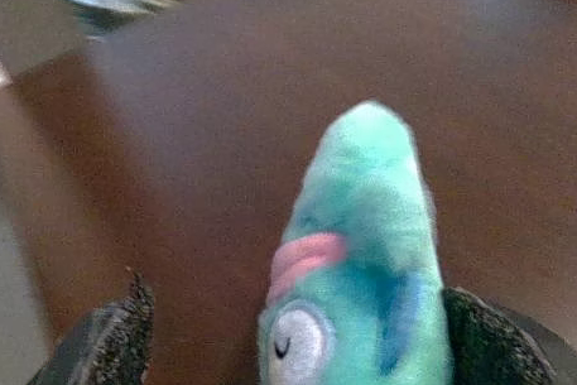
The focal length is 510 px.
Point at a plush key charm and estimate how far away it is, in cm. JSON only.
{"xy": [354, 354], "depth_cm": 9.5}
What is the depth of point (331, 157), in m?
0.122
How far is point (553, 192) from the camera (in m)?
0.172
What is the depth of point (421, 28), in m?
0.277
